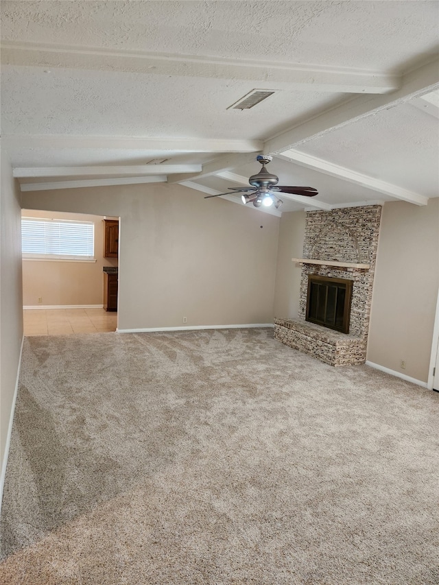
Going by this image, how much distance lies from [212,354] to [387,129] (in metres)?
3.87

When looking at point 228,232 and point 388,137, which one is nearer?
point 388,137

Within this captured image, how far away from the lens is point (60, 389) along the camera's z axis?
168 inches

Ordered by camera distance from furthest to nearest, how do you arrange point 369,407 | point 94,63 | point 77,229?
point 77,229
point 369,407
point 94,63

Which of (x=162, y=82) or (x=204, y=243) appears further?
(x=204, y=243)

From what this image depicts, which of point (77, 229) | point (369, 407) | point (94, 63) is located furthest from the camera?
point (77, 229)

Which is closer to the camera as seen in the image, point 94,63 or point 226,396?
point 94,63

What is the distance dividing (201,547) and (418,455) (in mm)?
2103

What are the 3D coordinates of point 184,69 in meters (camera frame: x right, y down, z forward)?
(-0.17, -1.08, 1.86)

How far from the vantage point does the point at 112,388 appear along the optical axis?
437 centimetres

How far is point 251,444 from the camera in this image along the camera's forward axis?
3.27m

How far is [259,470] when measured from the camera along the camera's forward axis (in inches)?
114

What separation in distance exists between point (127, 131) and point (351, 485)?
3.21 metres

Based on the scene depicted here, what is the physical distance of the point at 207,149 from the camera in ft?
12.1

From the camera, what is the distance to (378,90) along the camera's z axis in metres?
2.28

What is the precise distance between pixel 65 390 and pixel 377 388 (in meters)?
3.71

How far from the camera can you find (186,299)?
7.38m

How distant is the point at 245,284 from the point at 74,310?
13.6ft

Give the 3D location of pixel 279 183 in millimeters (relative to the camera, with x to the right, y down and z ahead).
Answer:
(899, -1634, 5730)

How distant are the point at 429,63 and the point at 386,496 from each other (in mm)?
2734

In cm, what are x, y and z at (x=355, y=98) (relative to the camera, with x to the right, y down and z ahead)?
(94, -134, 265)

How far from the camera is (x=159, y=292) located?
7133mm

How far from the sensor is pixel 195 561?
6.62ft
